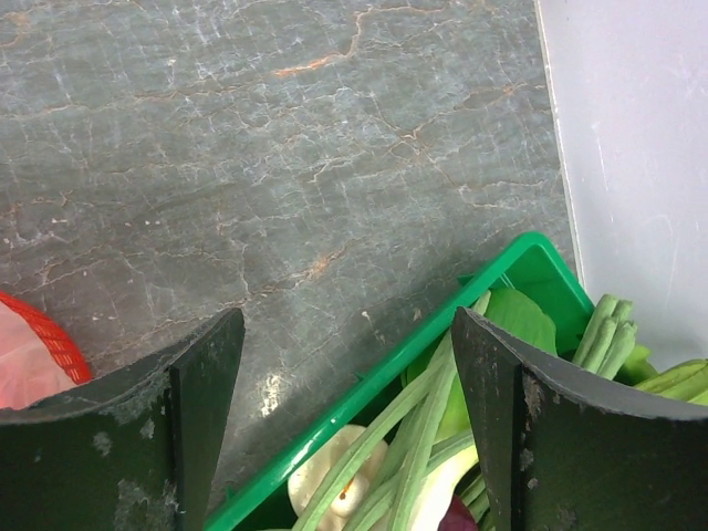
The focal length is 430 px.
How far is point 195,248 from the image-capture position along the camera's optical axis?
1.079ft

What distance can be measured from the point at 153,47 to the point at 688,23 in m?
0.449

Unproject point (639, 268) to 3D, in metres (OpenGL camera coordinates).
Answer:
(0.289, -0.002, -0.430)

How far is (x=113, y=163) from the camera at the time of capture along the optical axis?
1.046 ft

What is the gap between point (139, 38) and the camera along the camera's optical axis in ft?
1.099

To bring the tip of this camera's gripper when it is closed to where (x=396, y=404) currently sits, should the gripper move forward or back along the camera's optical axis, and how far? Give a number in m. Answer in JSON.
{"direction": "forward", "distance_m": 0.121}

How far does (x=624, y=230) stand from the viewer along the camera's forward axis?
17.40 inches

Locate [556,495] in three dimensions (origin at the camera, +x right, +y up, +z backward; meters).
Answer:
(0.037, -0.041, -0.077)

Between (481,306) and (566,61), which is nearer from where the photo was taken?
(481,306)

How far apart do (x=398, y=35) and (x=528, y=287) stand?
0.264m

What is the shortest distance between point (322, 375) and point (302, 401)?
0.081ft

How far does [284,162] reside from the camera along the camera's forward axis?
358mm

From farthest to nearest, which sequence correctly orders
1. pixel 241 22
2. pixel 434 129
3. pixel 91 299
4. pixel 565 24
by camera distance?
1. pixel 565 24
2. pixel 434 129
3. pixel 241 22
4. pixel 91 299

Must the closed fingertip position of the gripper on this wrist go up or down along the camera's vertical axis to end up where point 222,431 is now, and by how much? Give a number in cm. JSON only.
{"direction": "down", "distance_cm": 3.1}

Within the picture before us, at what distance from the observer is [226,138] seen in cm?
34.6

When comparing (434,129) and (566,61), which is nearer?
(434,129)

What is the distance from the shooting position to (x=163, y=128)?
13.08 inches

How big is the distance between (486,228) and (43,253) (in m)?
0.361

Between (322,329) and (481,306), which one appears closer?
(481,306)

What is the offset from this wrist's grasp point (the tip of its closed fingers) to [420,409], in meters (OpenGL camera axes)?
(0.046, -0.073, -0.126)

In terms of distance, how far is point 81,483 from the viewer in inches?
2.42

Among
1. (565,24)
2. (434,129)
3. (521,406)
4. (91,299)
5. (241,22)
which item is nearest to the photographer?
(521,406)

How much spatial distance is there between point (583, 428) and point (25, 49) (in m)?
0.408

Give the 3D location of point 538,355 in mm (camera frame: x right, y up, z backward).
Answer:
(43, -21, -100)

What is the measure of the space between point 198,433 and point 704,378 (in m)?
0.389

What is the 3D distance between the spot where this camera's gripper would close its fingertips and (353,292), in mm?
213

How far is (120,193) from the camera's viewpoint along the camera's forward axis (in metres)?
0.318
